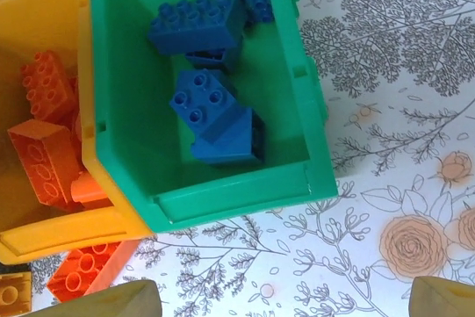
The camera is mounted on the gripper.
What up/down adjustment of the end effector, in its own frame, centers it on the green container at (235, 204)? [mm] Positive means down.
36

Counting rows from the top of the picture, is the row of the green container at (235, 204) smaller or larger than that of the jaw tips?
smaller

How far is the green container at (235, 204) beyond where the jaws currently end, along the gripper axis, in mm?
105

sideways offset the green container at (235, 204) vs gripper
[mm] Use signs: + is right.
-27

